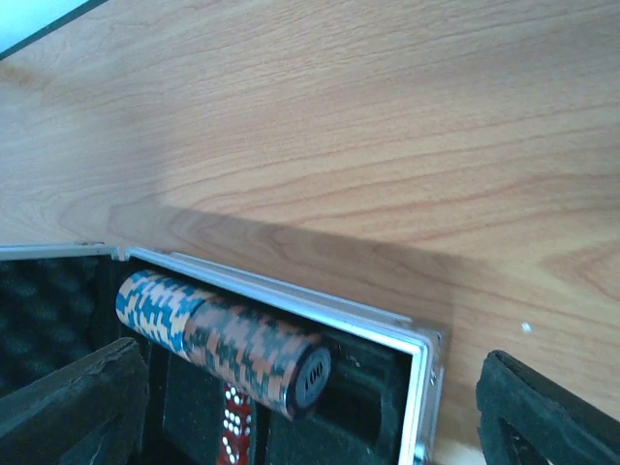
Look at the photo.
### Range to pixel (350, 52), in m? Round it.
0.19 m

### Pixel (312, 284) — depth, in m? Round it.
0.20 m

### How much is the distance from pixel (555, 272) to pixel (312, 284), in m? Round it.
0.11 m

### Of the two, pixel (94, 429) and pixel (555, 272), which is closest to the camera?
pixel (94, 429)

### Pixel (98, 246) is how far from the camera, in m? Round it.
0.24 m

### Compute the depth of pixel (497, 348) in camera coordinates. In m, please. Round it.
0.15 m

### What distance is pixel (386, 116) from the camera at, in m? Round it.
0.18 m

